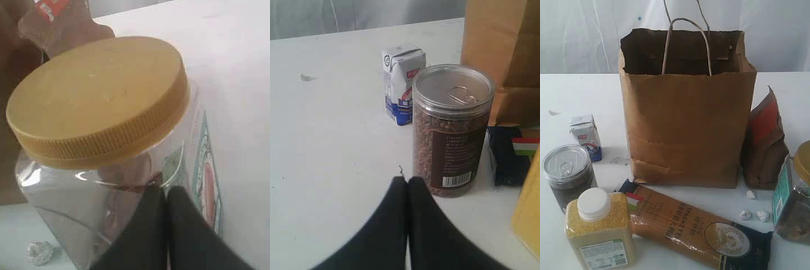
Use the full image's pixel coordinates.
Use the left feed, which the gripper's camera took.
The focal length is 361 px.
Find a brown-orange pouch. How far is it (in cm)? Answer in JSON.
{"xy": [60, 12], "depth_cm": 26.9}
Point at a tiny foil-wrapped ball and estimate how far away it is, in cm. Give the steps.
Position in the image: (39, 253)
Endpoints: (28, 253), (53, 253)
Apparent span = 53 − 28 = 25 px
Actual span ≈ 2.2 cm
Distance from the camera = focal length × actual span ÷ apparent span = 361 × 2.2 ÷ 25 = 31.8 cm
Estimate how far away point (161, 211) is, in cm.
10.0
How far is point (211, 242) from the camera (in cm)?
8.4
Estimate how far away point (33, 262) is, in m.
0.310
